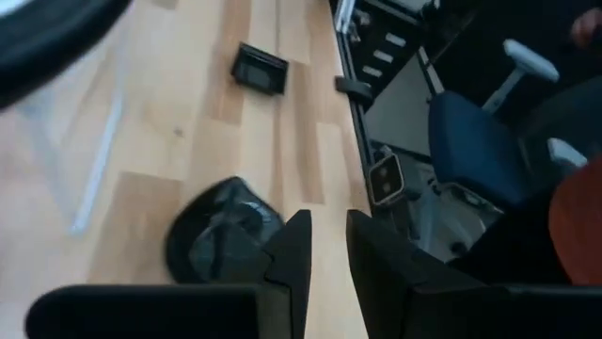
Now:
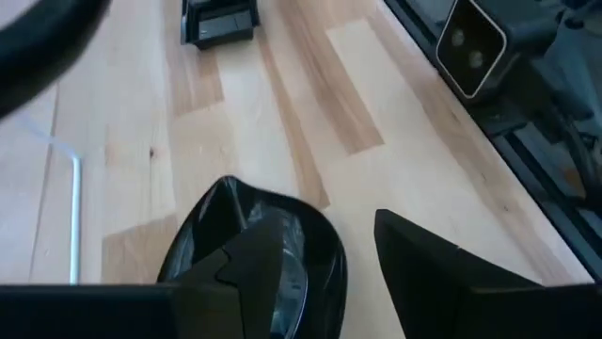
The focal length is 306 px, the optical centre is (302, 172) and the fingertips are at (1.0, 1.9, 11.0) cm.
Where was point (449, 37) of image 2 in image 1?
[379, 169]
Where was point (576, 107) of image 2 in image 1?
[415, 233]
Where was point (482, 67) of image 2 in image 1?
[387, 192]
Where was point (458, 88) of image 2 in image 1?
[372, 196]
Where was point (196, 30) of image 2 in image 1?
[237, 66]
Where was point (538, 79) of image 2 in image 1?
[407, 211]
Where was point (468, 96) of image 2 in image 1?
[375, 203]
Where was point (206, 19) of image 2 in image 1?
[248, 63]
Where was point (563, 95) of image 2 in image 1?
[413, 225]
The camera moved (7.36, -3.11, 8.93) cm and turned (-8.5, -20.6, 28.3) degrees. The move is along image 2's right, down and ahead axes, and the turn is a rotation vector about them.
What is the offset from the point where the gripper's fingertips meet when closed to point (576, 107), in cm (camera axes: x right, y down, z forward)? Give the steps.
Same point in image 1: (415, 233)
Lens distortion: small
Without the rotation = (415, 233) rotated by (8.5, 20.6, -28.3) degrees = (570, 91)
Parallax in y = 91 − 107 = -16 px
Pixels from centre = 91 − 172 = -81 px
Depth = (focal length × move down − pixels from centre × move ahead) / parallax = (306 × (-3.11) − (-81) × 8.93) / (-16) = (-951.66 − (-723.33)) / (-16) = -228.33 / (-16) = 14.3 cm
Right of the camera ≈ 13.0 cm
Down from the camera ≈ -3.1 cm
Offset = (right, down, depth) − fingertips = (13.0, -3.1, 14.3) − (1.0, 1.9, 11.0) = (12.0, -5.0, 3.3) cm
If I closed now, would that point be between the fingertips? no
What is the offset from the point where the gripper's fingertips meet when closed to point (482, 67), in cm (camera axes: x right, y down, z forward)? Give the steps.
Same point in image 1: (387, 192)
Lens distortion: small
Without the rotation = (387, 192) rotated by (8.5, 20.6, -28.3) degrees = (509, 65)
Parallax in x = 509 − 482 = 27 px
Pixels from centre = 509 − 302 = 207 px
Depth = (focal length × move right − pixels from centre × move ahead) / parallax = (306 × 7.36 − 207 × 8.93) / 27 = (2252.16 − 1848.51) / 27 = 403.65 / 27 = 14.9 cm
Right of the camera ≈ 8.9 cm
Down from the camera ≈ -5.2 cm
Offset = (right, down, depth) − fingertips = (8.9, -5.2, 14.9) − (1.0, 1.9, 11.0) = (7.9, -7.1, 3.9) cm
If I closed now, would that point be between the fingertips? no
